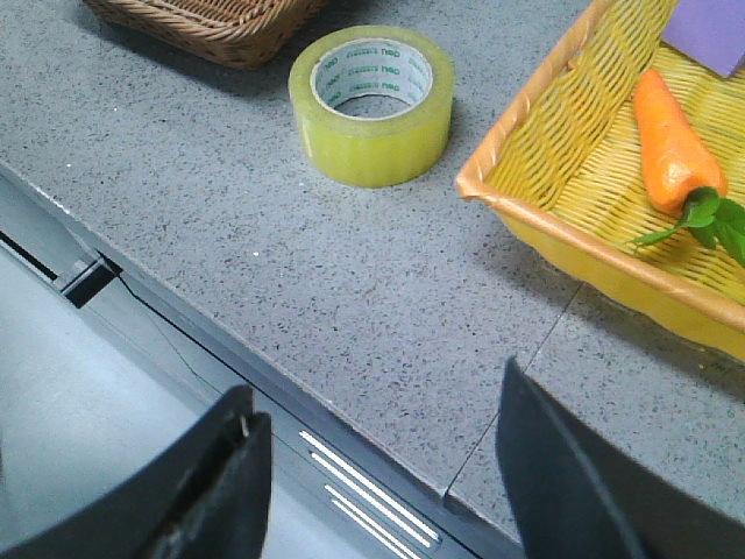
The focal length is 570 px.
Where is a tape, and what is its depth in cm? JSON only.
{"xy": [361, 61], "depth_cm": 41.7}
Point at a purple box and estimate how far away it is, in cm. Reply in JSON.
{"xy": [704, 29], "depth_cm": 41.6}
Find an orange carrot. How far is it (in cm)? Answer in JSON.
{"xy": [679, 165], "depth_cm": 32.8}
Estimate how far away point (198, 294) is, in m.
0.354
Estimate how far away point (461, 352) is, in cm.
32.8
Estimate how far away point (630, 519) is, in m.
0.066
